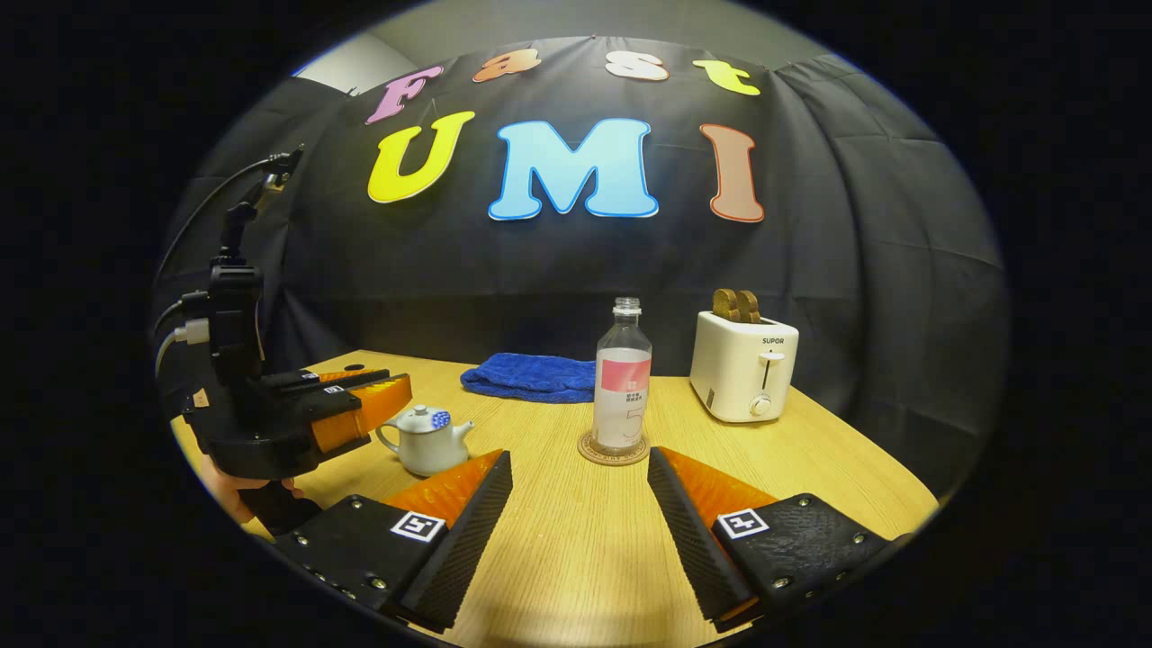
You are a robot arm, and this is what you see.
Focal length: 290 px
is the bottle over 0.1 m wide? Nope.
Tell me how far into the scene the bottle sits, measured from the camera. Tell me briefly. About 0.267 m from the camera.
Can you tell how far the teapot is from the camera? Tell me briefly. Looks like 0.224 m.
